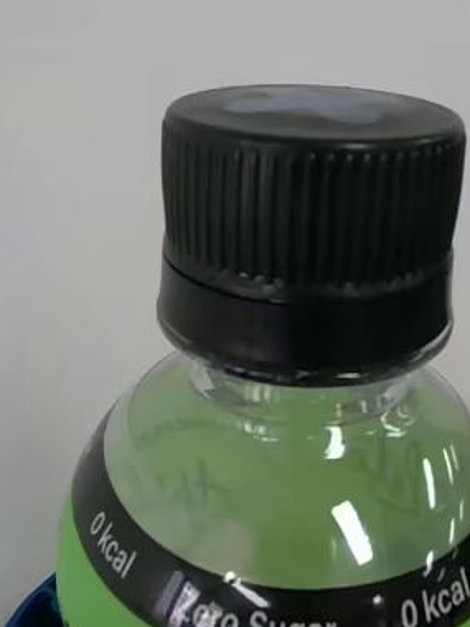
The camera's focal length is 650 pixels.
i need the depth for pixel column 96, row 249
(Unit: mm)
255
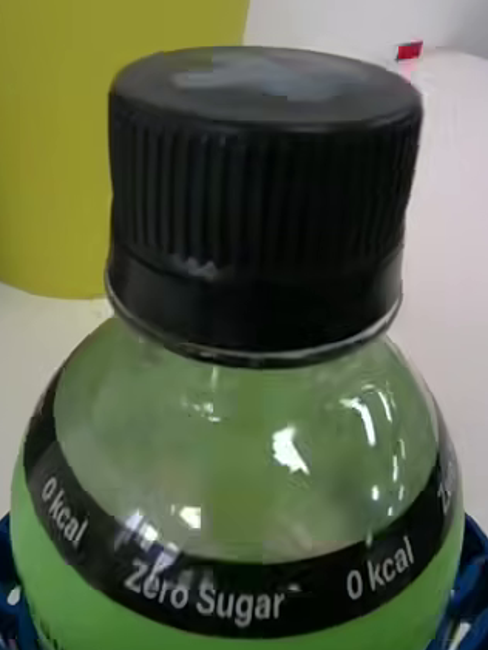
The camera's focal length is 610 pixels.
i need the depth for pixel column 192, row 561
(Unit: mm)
85
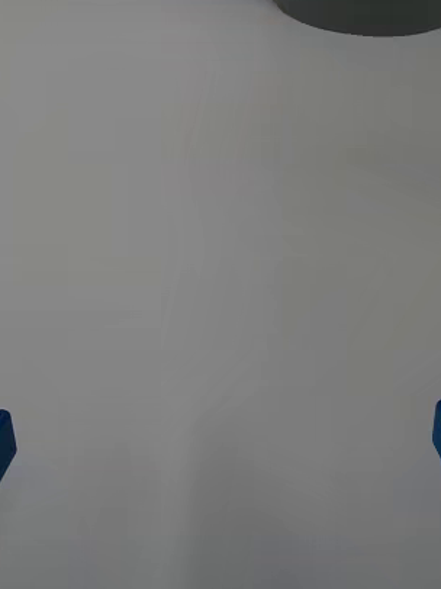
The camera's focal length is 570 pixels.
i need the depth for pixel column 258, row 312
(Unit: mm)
232
